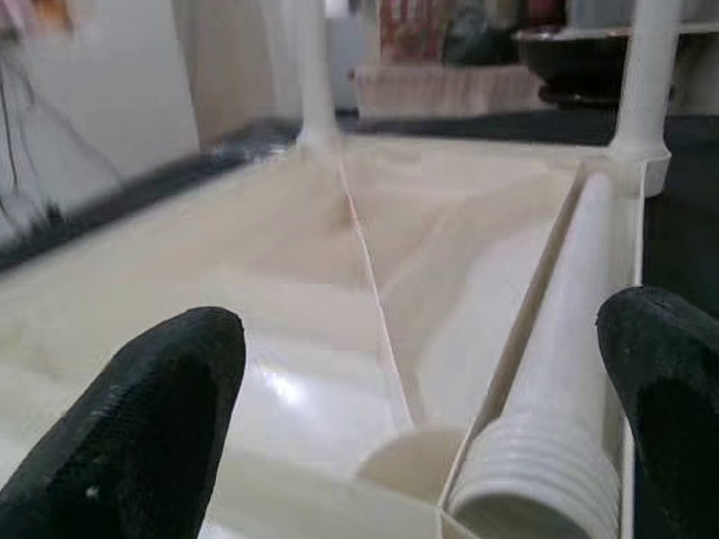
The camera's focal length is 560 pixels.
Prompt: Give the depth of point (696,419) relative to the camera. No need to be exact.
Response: Roughly 7 cm.

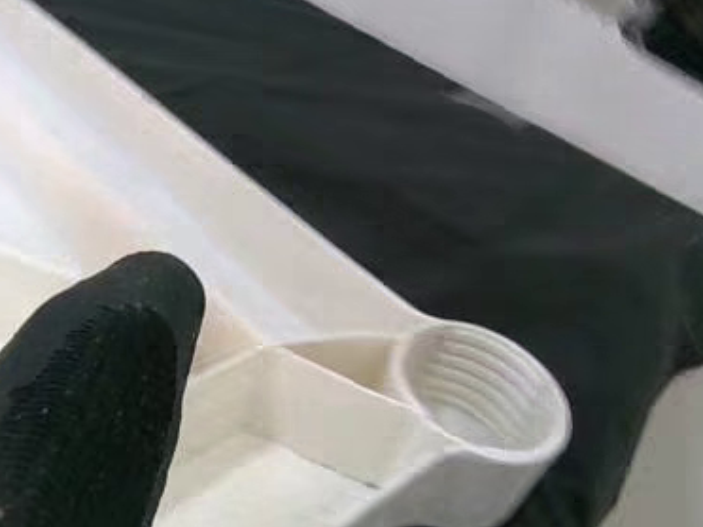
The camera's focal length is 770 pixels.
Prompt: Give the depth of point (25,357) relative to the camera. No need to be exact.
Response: Roughly 7 cm.

